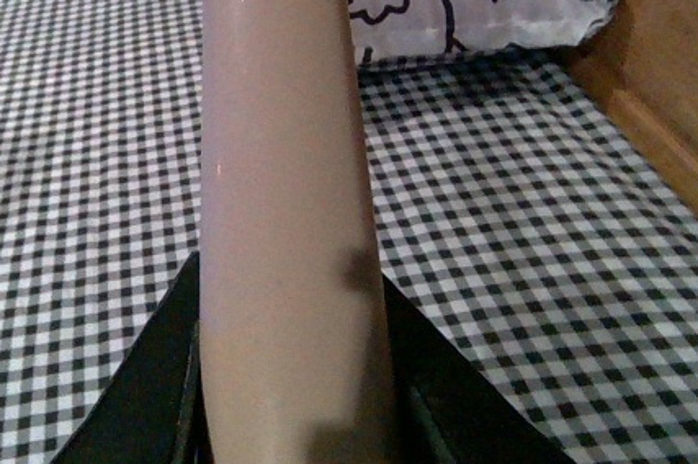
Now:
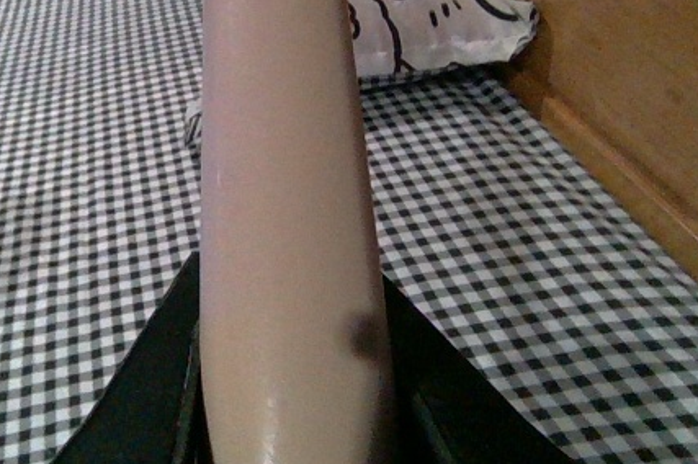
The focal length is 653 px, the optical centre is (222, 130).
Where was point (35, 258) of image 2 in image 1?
[40, 243]
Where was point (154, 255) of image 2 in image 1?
[170, 247]
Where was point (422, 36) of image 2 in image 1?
[479, 13]
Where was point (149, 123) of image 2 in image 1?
[168, 94]
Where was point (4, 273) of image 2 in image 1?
[6, 258]
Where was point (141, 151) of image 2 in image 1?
[159, 125]
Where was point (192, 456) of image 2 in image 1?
on the gripper
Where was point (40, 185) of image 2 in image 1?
[48, 159]
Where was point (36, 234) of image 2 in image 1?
[42, 215]
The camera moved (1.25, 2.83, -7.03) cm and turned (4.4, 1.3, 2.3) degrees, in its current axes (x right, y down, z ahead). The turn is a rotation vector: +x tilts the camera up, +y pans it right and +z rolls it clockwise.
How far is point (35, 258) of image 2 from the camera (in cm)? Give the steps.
Match in image 1: (40, 243)
Lens distortion: small
Without the rotation = (40, 243) rotated by (-4.4, -1.3, -2.3) degrees = (27, 304)
Shift in y = 304 - 258 = 46 px
Pixels from centre = 304 - 130 = 174 px
Depth = (focal length * move down - pixels from centre * move ahead) / shift = (653 * 2.83 - 174 * (-7.03)) / 46 = (1847.99 - (-1223.22)) / 46 = 3071.21 / 46 = 66.8 cm
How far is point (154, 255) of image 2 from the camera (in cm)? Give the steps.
Match in image 1: (170, 247)
Lens distortion: small
Without the rotation = (170, 247) rotated by (-4.4, -1.3, -2.3) degrees = (160, 302)
Shift in y = 302 - 255 = 47 px
Pixels from centre = 302 - 130 = 172 px
Depth = (focal length * move down - pixels from centre * move ahead) / shift = (653 * 2.83 - 172 * (-7.03)) / 47 = (1847.99 - (-1209.16)) / 47 = 3057.15 / 47 = 65.0 cm
